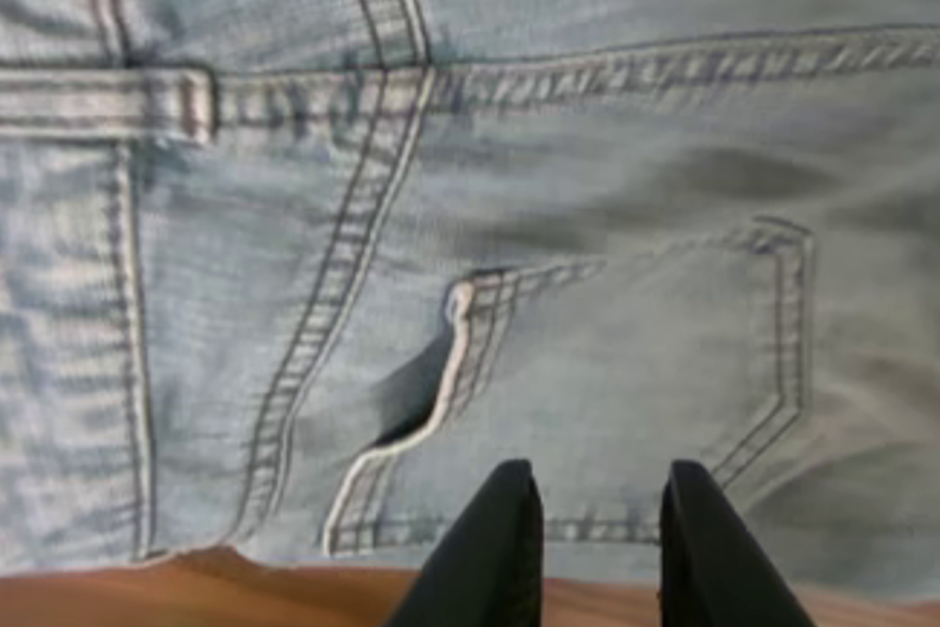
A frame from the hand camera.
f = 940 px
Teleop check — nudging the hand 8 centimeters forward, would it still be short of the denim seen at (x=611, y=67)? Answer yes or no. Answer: yes
